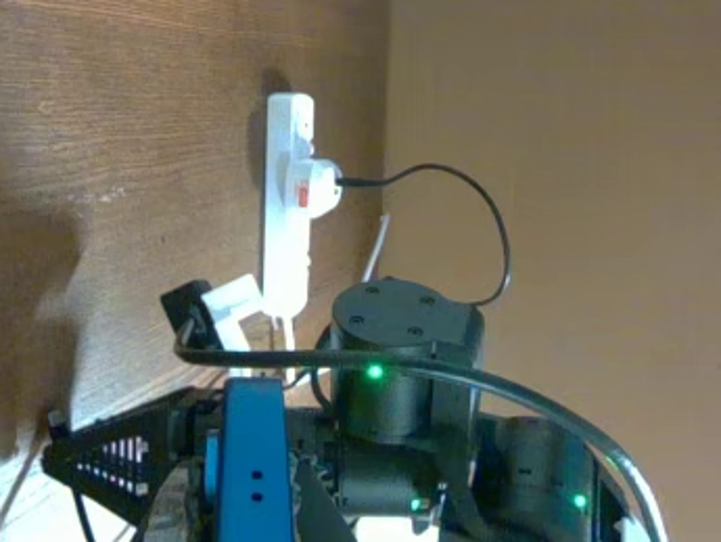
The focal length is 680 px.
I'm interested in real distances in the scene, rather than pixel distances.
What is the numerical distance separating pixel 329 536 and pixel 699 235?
0.910 m

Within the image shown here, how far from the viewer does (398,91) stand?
97.8cm

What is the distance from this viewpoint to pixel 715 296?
2.928ft

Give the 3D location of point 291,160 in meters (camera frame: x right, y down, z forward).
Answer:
(-0.063, -0.099, 0.604)

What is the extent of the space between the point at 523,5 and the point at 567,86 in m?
0.119

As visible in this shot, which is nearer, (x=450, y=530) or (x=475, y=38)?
(x=450, y=530)

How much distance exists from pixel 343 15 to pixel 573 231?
1.342ft

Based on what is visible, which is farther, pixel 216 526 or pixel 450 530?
pixel 450 530

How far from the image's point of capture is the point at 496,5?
3.002 feet

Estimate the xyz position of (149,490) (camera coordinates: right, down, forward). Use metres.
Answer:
(-0.107, 0.111, 0.333)

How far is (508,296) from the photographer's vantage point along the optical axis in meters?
0.977

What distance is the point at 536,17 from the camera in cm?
90.2

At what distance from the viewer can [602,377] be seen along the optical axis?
0.957 meters

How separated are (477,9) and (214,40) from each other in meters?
0.526

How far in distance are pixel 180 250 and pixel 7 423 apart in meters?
0.187

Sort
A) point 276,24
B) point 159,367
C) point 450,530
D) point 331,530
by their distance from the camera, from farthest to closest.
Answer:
1. point 276,24
2. point 159,367
3. point 450,530
4. point 331,530

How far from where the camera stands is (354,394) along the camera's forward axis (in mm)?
327

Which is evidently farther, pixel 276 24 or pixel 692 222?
pixel 692 222

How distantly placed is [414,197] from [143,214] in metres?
0.608

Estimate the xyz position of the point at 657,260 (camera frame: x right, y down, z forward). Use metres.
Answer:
(0.361, -0.014, 0.906)

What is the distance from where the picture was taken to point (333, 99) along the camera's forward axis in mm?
768

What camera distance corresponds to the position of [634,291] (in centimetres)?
92.3

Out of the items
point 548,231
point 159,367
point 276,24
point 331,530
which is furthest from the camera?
point 548,231
